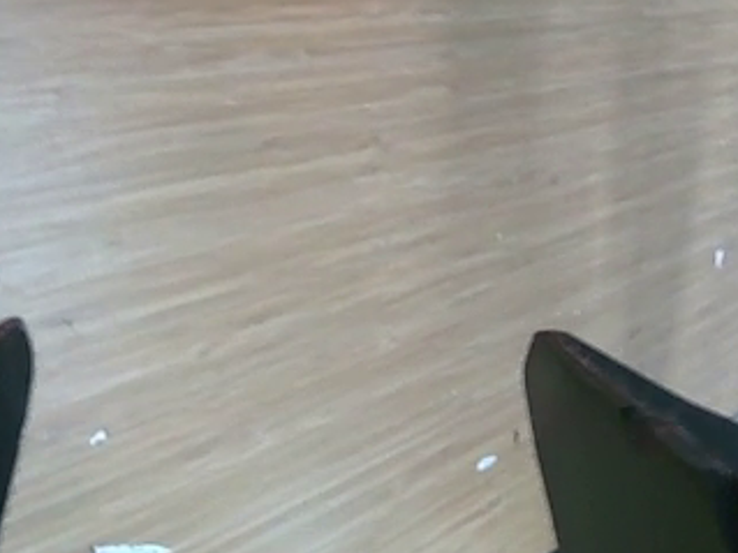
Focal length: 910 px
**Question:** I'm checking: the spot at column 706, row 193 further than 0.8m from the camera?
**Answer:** No

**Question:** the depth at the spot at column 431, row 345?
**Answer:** 44.5cm

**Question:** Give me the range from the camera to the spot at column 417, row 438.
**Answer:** 45.5cm

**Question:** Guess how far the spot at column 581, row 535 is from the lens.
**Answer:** 12.7cm

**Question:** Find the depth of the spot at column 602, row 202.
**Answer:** 53.4cm

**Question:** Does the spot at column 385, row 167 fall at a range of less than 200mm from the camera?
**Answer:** No

